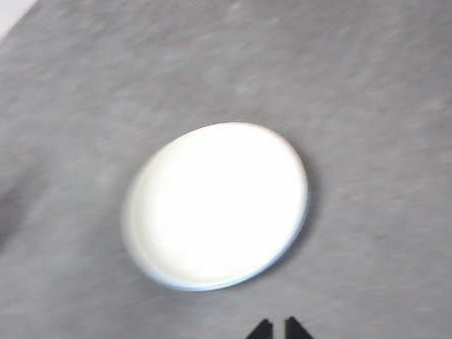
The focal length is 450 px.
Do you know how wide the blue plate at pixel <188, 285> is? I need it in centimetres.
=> 23.1
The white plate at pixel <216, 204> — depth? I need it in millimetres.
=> 527
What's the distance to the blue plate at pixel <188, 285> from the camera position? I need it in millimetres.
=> 470
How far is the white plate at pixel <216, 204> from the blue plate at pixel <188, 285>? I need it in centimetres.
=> 10.5
